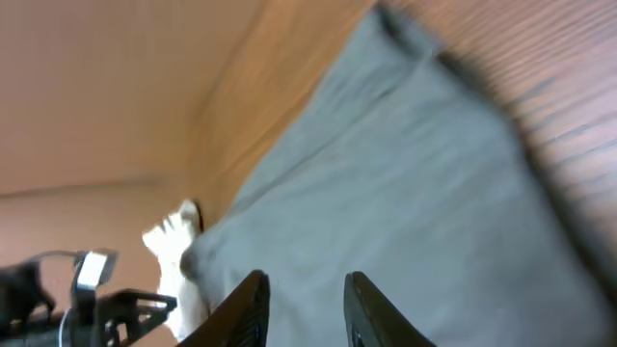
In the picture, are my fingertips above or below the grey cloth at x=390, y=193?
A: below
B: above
A
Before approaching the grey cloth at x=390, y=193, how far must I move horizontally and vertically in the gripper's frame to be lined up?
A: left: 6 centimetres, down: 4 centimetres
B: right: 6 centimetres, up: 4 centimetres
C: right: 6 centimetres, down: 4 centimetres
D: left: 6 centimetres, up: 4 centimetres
C
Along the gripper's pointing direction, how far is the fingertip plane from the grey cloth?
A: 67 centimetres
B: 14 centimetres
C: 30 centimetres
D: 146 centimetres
B
